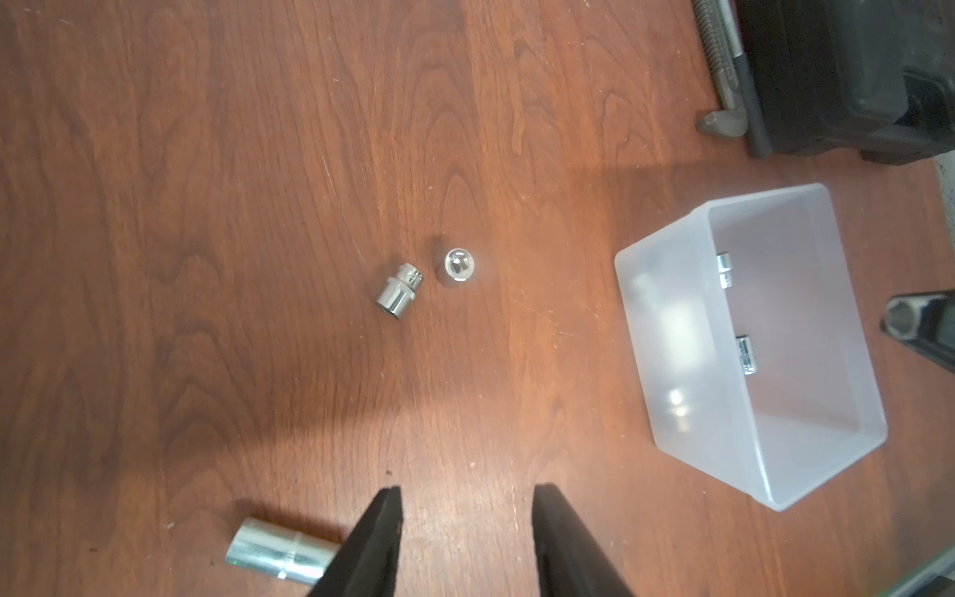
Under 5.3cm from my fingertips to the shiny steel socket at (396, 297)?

no

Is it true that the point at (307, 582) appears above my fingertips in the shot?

no

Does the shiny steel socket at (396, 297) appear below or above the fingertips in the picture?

above

